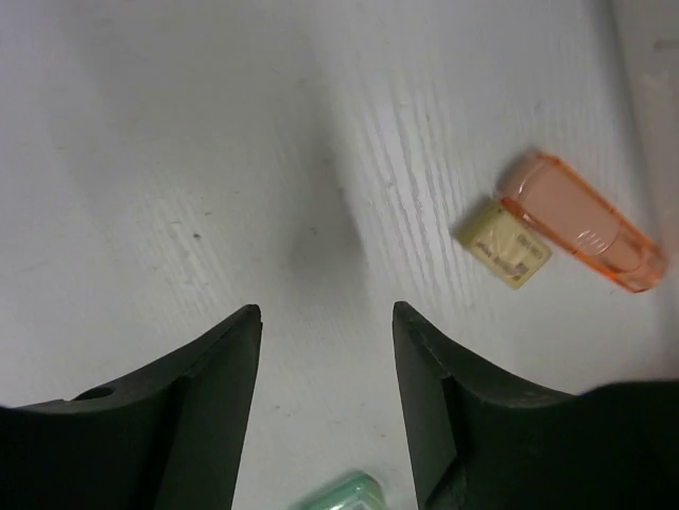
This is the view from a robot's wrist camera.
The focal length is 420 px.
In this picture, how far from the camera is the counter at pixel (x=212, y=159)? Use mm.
Approx. 163 millimeters
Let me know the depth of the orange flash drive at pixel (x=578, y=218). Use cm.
Approx. 16.8 centimeters
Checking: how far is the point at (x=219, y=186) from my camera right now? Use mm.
Approx. 167 millimeters
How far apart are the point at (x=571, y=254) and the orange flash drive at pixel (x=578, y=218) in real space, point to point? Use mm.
Approx. 25 millimeters
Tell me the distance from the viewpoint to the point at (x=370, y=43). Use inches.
Approx. 6.0 inches
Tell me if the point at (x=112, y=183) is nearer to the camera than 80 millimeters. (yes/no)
No
